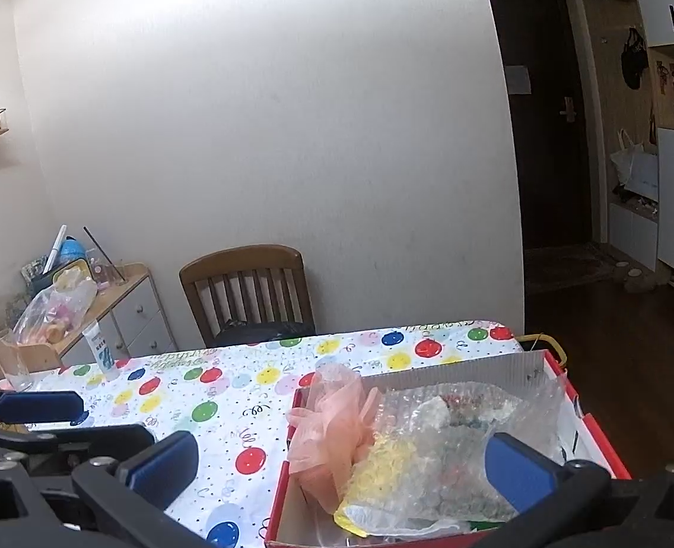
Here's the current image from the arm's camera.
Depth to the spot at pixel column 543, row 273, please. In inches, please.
102.0 in.
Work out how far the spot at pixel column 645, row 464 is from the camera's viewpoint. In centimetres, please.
109.2 cm.
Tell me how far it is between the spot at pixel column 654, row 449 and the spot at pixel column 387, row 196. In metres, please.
1.252 m.
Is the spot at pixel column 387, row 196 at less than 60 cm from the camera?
No.
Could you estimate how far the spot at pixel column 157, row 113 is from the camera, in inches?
51.5 in.
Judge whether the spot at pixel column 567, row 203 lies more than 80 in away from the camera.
Yes.
